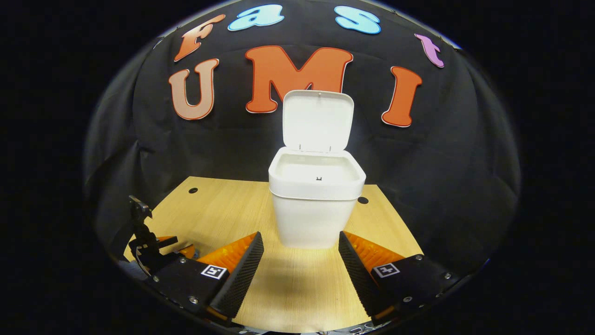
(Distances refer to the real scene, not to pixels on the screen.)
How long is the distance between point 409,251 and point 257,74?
86.8cm

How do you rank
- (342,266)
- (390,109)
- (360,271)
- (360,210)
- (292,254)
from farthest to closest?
(360,210) → (390,109) → (292,254) → (342,266) → (360,271)

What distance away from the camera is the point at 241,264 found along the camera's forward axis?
0.273ft

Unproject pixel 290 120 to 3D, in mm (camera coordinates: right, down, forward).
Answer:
(-23, -165, 403)

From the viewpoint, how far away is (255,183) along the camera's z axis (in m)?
0.77

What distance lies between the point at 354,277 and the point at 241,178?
2.468ft

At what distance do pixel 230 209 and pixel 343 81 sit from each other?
70.6cm

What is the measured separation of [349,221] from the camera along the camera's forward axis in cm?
52.2

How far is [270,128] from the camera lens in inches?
21.61

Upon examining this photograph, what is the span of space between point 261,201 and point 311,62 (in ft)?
2.14

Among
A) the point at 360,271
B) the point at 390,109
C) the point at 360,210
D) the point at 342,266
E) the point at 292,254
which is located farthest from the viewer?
the point at 360,210

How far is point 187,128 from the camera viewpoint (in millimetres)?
544

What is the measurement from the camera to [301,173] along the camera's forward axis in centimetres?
48.8

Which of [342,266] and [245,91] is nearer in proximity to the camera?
[342,266]

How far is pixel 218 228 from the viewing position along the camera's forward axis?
0.46m

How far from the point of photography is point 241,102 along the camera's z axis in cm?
47.3

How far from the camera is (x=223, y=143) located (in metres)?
0.60

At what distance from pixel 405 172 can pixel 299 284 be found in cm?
74.0

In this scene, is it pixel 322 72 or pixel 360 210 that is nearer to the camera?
pixel 322 72

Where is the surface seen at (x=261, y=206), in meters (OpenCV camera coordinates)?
(-0.153, 0.167, 0.598)

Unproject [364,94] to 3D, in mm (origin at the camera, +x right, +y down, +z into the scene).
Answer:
(240, -318, 438)

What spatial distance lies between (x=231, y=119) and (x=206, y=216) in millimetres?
454
